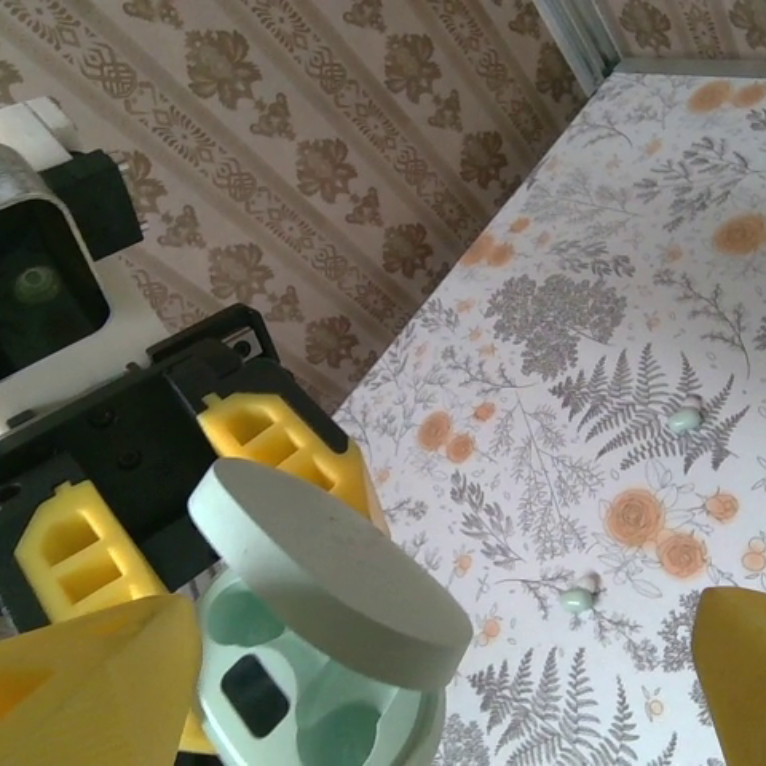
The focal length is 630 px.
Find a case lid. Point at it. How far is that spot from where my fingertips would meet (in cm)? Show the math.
Where the fingertips would meet: at (446, 619), depth ~ 9.3 cm
Case lid: at (335, 581), depth ~ 10.1 cm
Ahead = object depth - fingertip depth = 10.1 - 9.3 = 0.8 cm
Right of the fingertips ~ -1.8 cm
Down from the fingertips ~ -0.3 cm
Total distance = sqrt(ahead**2 + right**2 + down**2) = sqrt(0.8**2 + (-1.8)**2 + (-0.3)**2) = 2.0 cm
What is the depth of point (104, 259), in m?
0.161
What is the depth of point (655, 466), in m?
0.433
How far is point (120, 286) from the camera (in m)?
0.170
